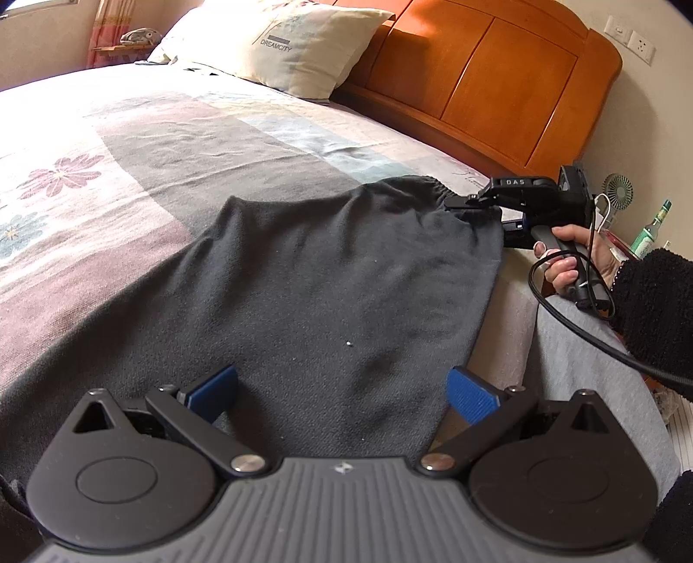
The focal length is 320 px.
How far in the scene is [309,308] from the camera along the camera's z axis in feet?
0.65

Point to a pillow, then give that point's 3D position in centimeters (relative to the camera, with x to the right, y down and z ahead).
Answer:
(277, 43), at (-17.6, -67.4, 66.9)

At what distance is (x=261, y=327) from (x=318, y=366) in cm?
3.8

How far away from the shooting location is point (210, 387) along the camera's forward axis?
4.33 inches

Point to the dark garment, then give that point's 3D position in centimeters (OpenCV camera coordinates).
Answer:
[329, 282], at (-0.9, -0.8, 22.3)

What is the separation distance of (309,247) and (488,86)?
0.75 m

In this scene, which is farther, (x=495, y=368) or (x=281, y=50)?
(x=281, y=50)

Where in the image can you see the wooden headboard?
[498, 82]

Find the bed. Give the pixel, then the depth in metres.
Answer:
[130,143], 0.303 metres

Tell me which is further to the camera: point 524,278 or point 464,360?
point 524,278

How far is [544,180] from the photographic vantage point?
0.30m

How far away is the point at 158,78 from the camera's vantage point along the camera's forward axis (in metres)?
0.63

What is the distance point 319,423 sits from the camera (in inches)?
5.54

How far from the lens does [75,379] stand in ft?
0.34

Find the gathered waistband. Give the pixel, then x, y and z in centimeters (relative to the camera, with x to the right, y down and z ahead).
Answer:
(442, 191), at (13.3, -13.6, 40.3)

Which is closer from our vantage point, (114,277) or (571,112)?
(114,277)

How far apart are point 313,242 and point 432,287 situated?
105 mm

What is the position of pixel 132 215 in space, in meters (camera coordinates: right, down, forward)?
(-0.171, -0.063, 0.217)

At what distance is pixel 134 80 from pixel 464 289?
0.92m

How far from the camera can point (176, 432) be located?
2.78 inches

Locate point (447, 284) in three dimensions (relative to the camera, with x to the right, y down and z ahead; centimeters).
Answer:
(9.3, -0.8, 27.7)

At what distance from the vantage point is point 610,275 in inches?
11.21
